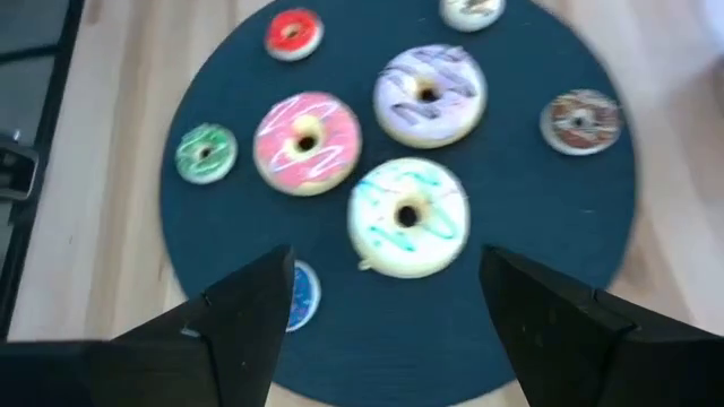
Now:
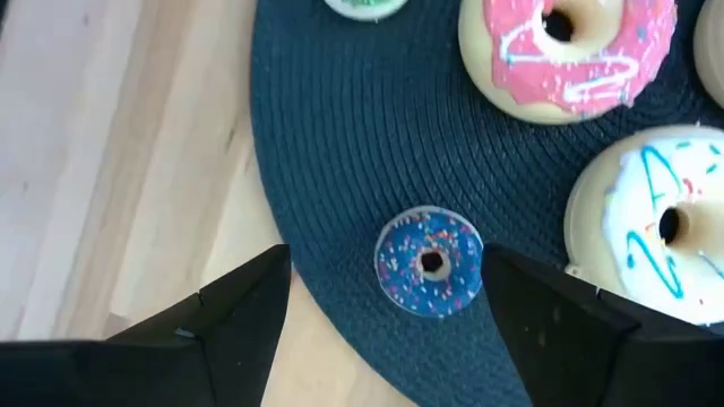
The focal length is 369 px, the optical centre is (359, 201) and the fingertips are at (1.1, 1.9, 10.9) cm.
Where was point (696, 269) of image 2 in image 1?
[417, 232]
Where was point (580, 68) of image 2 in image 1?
[313, 159]
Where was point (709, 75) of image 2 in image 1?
[395, 136]
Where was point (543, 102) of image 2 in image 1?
[303, 182]
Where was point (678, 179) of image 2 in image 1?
[381, 190]
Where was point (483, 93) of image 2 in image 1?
[281, 191]
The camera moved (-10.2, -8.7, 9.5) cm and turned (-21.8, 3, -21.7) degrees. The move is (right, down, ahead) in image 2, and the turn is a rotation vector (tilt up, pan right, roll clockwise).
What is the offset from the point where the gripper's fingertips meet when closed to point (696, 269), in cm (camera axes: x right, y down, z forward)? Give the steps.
Match in image 1: (417, 232)
Lens distortion: small
Without the rotation = (417, 232) rotated by (21.8, -3, 21.7) degrees = (410, 109)
Disparity in x = 410 − 696 = -286 px
Pixels from centre = 410 − 359 = 51 px
Depth = (focal length × move right − pixels from centre × move ahead) ÷ disparity = (369 × (-10.2) − 51 × 9.5) ÷ (-286) = (-3763.8 − 484.5) ÷ (-286) = -4248.3 ÷ (-286) = 14.9 cm
Right of the camera ≈ 13.8 cm
Down from the camera ≈ 2.8 cm
From the fingertips = (right, down, depth) − fingertips = (13.8, 2.8, 14.9) − (1.1, 1.9, 10.9) = (12.7, 0.9, 4.0) cm
Between the fingers? no
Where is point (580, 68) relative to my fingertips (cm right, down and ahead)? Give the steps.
Match in image 1: (313, 159)
Lens distortion: small
Without the rotation = (313, 159) rotated by (21.8, -3, 21.7) degrees = (337, -16)
Disparity in x = 337 − 580 = -243 px
Pixels from centre = 337 − 359 = -22 px
Depth = (focal length × move right − pixels from centre × move ahead) ÷ disparity = (369 × (-10.2) − (-22) × 9.5) ÷ (-243) = (-3763.8 − (-209)) ÷ (-243) = -3554.8 ÷ (-243) = 14.6 cm
Right of the camera ≈ 8.9 cm
Down from the camera ≈ -5.3 cm
From the fingertips = (right, down, depth) − fingertips = (8.9, -5.3, 14.6) − (1.1, 1.9, 10.9) = (7.8, -7.2, 3.7) cm
Between the fingers? no
